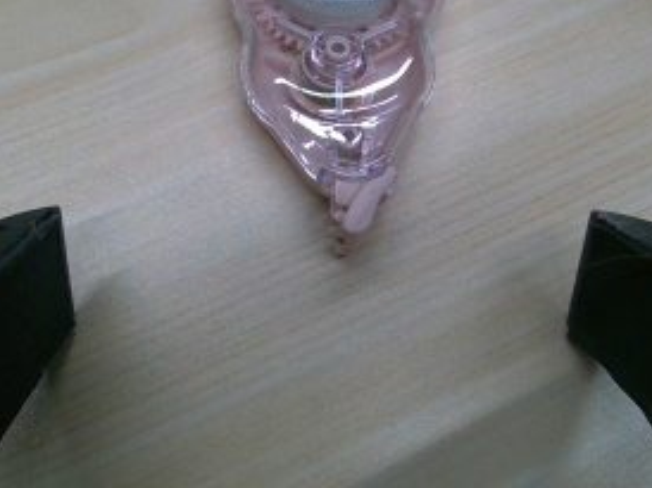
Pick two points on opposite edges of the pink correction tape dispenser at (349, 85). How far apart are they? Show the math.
Actual span ≈ 4.1 cm
Edges: (243, 85), (431, 85)
Span in the image = 431 - 243 = 188 px
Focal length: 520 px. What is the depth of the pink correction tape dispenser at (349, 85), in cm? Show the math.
Depth = focal length * actual span / span in the image = 520 * 4.1 / 188 = 11.3 cm
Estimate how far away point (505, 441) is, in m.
0.089
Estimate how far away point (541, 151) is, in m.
0.113
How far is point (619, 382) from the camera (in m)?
0.079
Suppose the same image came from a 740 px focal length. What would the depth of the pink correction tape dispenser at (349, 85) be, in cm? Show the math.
Depth = focal length * actual span / span in the image = 740 * 4.1 / 188 = 16.1 cm
